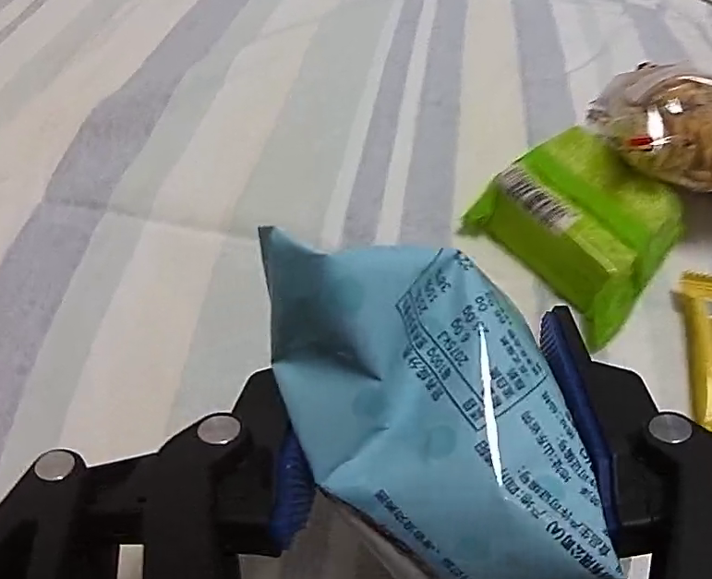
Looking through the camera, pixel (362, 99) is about 25 cm away.
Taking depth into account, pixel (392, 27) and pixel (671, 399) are 24 cm apart.
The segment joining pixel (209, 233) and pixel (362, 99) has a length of 10 cm.
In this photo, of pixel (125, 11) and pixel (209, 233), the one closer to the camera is pixel (209, 233).
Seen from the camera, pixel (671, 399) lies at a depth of 17 cm.
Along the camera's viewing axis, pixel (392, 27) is 29 cm out.
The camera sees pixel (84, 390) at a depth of 17 cm.
